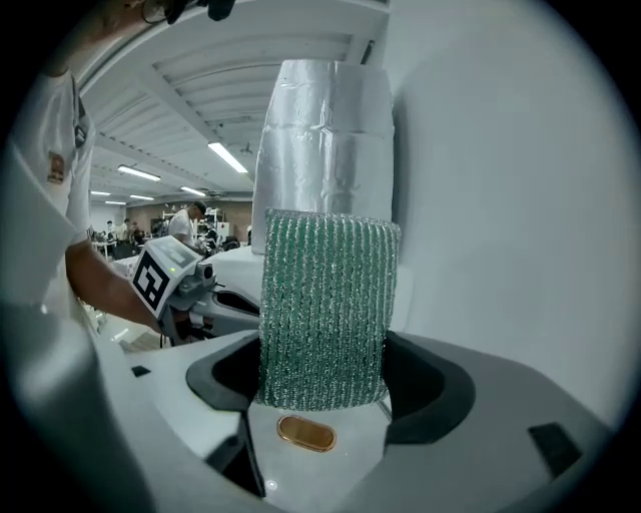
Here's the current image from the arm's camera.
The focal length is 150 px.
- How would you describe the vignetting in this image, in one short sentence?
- The corners of the image are darkened to black, leaving a rounded fisheye view.
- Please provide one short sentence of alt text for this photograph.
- A gripper holds a green, glittery, ribbed pad in front of a shiny silver object, with a person and a busy room in the background.
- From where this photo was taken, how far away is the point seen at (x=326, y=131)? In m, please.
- I'd say 0.337 meters.
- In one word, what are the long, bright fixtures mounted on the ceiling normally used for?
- Lighting
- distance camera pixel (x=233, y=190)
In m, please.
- It's 3.515 meters away.
